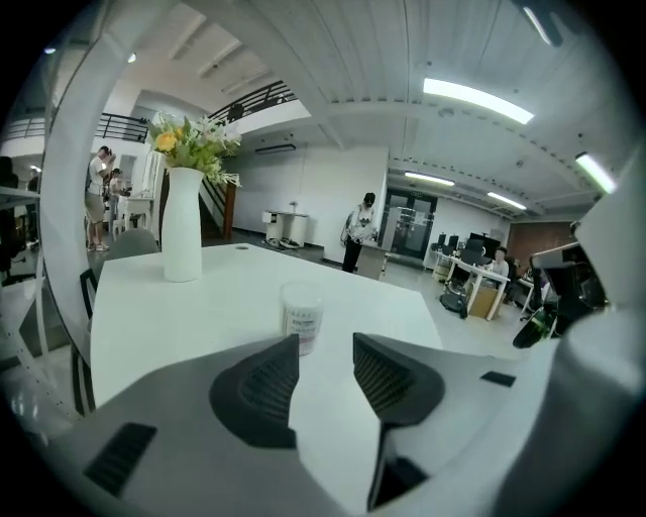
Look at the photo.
From the lens, the spot at pixel (358, 251) is about 2.7m away.
The spot at pixel (296, 249) is at a depth of 3.1m.
The depth of the spot at pixel (442, 231) is 4.3m.
Between the container near (302, 315) and the vase near (184, 237), the object deeper in the scene is the vase.
A straight line from the vase near (184, 237) to the container near (302, 315) would be 0.3m long.
In this image, the depth of the spot at pixel (337, 147) is roughly 3.0m.
